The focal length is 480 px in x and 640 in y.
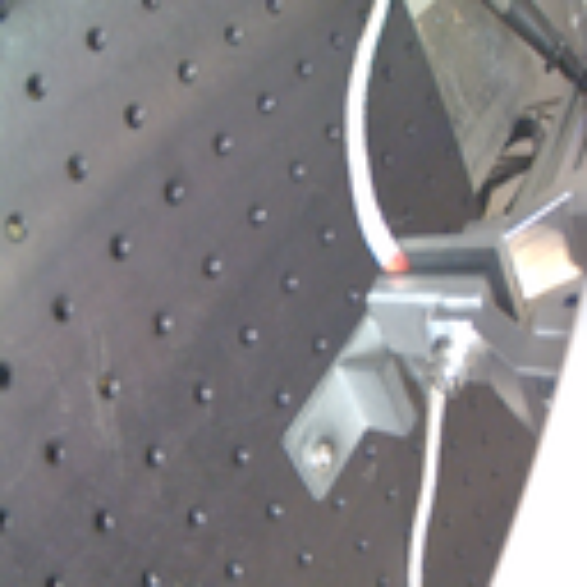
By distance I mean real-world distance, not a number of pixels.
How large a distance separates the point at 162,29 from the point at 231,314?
84mm

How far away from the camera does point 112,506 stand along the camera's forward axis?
0.151m

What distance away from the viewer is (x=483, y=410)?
284 mm

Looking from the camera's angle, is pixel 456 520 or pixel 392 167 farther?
pixel 456 520

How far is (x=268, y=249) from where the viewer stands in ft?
0.626

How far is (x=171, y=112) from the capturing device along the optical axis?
16.7cm

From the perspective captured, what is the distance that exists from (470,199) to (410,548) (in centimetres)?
15.7

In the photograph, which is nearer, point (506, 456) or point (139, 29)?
point (139, 29)

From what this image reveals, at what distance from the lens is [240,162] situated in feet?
0.602

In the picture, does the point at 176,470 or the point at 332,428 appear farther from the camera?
the point at 332,428

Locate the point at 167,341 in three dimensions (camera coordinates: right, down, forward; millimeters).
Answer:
(-43, 13, 165)

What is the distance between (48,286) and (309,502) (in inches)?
4.95

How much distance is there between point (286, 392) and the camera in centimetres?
19.5

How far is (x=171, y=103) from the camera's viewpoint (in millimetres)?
167

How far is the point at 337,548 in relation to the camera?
211 millimetres

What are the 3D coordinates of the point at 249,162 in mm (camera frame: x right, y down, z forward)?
(-15, -38, 186)

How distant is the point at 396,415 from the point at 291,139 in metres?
0.097
